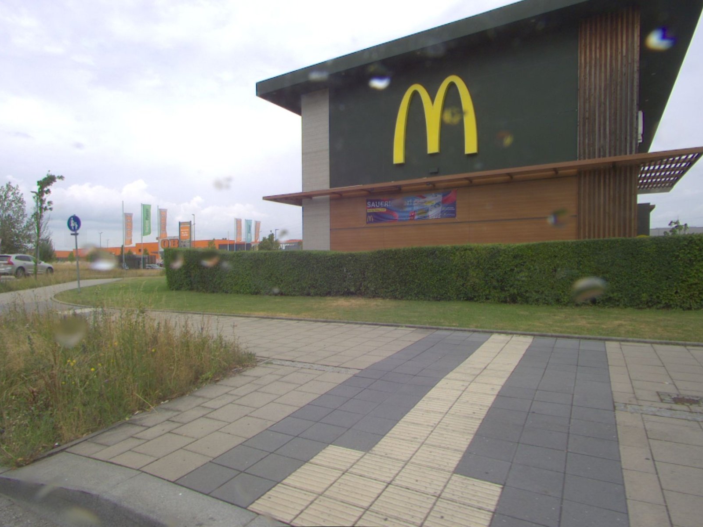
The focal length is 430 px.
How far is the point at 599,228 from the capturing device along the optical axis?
582 inches

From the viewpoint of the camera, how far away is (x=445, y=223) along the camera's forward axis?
1737 cm

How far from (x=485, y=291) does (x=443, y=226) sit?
7.10 metres

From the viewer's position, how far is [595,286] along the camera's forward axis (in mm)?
9489

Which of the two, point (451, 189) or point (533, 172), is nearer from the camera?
point (533, 172)

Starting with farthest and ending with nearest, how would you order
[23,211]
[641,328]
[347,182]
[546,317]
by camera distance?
[23,211], [347,182], [546,317], [641,328]

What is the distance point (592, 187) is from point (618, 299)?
679cm

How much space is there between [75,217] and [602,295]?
56.6 ft

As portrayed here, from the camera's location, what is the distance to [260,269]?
14.2 metres

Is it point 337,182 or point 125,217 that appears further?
point 125,217

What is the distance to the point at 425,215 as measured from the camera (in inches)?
697

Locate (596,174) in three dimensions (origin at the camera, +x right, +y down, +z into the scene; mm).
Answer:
(8080, -2827, 14822)

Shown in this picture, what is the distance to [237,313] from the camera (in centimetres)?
981

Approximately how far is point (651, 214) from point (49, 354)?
26.5 meters

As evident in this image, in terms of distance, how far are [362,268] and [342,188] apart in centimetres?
811

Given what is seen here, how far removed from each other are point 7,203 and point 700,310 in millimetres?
66842

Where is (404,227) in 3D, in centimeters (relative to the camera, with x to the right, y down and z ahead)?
(217, -143, 1819)

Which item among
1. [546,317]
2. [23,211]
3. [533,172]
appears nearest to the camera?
[546,317]

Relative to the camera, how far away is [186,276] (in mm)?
16752

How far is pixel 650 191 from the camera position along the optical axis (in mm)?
19762

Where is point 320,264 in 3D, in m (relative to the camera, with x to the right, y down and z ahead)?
(-0.94, 0.03, 12.97)

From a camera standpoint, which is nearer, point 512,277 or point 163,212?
point 512,277

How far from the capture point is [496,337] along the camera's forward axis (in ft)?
22.1
